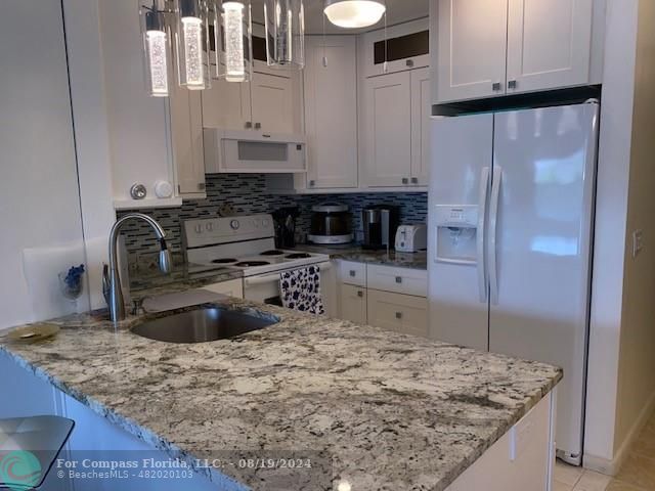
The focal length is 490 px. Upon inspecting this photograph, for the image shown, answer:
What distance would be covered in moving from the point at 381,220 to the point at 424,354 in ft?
7.73

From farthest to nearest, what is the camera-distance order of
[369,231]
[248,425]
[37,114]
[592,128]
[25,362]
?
[369,231] > [592,128] > [37,114] > [25,362] > [248,425]

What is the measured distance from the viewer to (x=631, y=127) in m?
2.06

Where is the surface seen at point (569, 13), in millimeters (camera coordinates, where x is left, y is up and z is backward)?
(-1056, 1011, -2145)

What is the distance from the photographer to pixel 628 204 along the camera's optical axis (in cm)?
212

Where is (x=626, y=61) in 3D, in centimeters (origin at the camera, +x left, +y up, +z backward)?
(-124, 76, -204)

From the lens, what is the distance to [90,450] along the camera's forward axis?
4.61 ft

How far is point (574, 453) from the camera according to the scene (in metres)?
2.33

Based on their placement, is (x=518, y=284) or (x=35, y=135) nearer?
(x=35, y=135)

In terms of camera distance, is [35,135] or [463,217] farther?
[463,217]

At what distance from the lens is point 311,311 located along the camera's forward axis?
3.23 metres

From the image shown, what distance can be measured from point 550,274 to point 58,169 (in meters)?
2.10

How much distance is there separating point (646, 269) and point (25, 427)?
2767 millimetres

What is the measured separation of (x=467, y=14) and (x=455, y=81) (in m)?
0.32

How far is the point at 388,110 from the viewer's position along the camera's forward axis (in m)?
3.41

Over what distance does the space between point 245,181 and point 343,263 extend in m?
0.97

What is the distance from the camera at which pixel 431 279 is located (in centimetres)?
269

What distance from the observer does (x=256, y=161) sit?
3205 millimetres

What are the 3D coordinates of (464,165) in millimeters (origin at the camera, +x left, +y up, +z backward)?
(-679, 400, -2445)

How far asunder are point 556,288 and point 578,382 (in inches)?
17.7

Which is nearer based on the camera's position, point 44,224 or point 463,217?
point 44,224

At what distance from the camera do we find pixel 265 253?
3598 millimetres

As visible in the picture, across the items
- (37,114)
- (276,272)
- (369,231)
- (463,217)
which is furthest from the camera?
(369,231)
